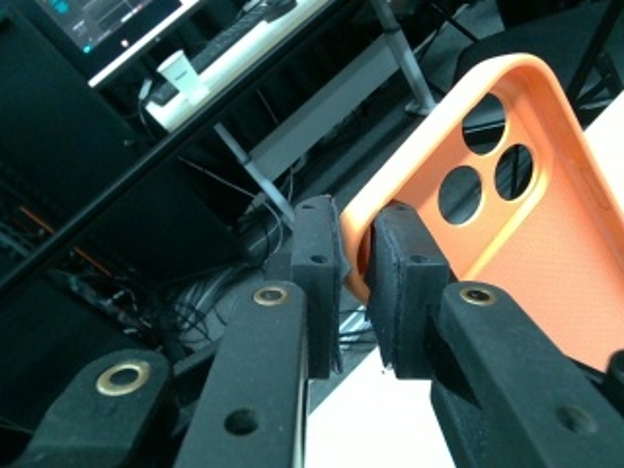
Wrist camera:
Between pixel (92,53) and pixel (328,141), the one that comes first in depth is pixel (92,53).
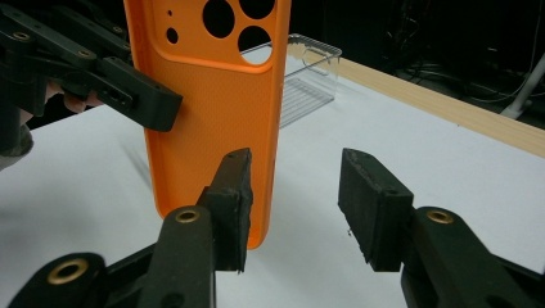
Between pixel (516,249) and pixel (185,218), the one that comes first in depth is pixel (185,218).
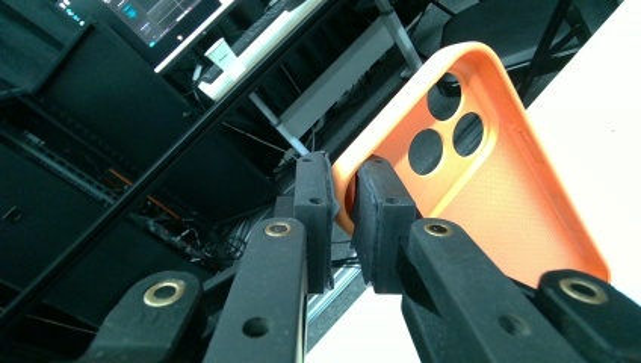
Between pixel (232,194) and pixel (99,108), the one that comes first in depth is pixel (99,108).
